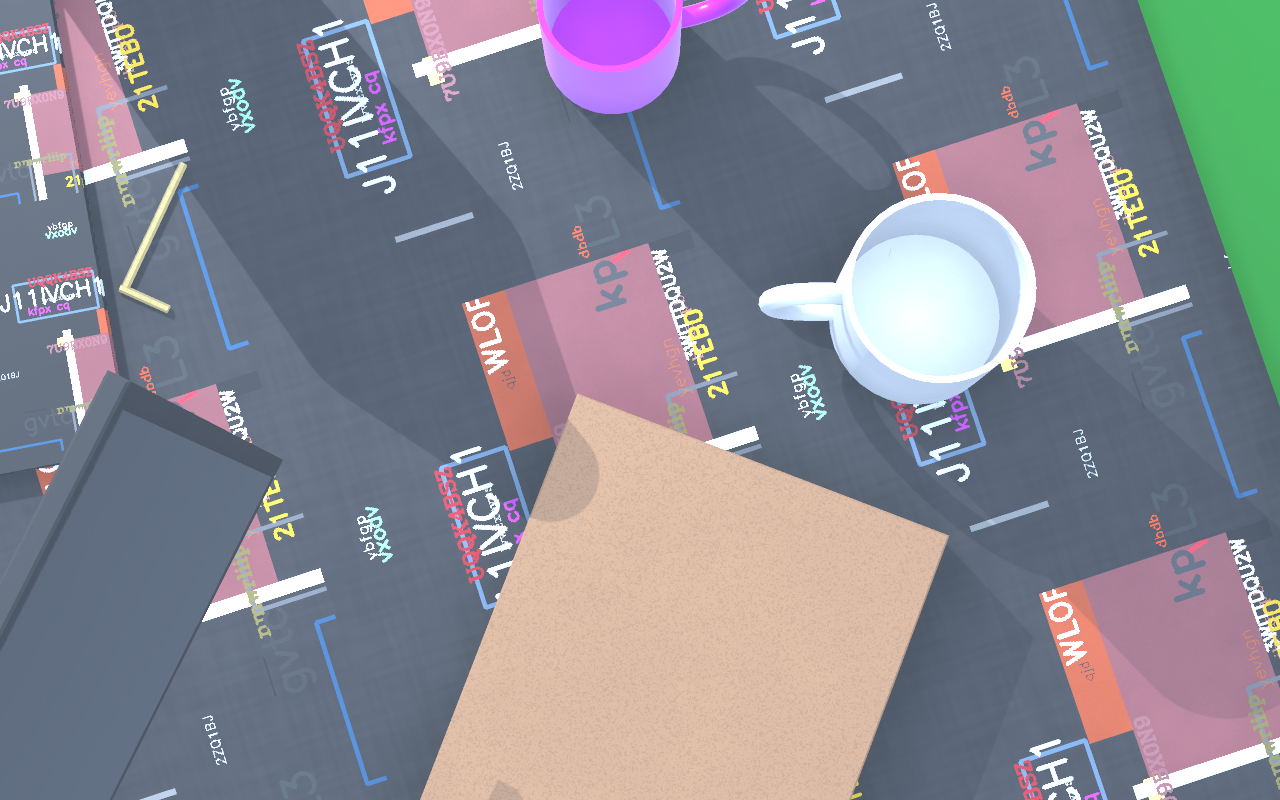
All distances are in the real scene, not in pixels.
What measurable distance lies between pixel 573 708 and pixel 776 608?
10.7 cm

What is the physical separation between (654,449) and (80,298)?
0.955 ft

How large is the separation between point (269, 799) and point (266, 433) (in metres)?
0.177

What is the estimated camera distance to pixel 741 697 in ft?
4.327

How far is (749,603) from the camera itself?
132.3 centimetres

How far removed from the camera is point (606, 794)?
1315 mm

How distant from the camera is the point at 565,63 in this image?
4.246 feet

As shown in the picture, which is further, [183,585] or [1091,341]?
[1091,341]

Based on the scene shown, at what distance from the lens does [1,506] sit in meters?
1.364

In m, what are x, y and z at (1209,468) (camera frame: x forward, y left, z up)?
(1.365, -0.278, -0.033)

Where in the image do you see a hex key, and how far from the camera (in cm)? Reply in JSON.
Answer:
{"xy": [147, 242], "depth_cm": 137.2}

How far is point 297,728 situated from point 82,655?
368 mm

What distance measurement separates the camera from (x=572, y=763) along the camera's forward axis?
1.316 metres

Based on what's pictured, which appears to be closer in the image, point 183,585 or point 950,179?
point 183,585

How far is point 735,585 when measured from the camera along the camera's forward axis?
4.342ft

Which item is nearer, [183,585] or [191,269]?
[183,585]

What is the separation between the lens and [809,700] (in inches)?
51.91

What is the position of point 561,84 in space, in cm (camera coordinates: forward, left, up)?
(135.9, 3.8, 15.3)
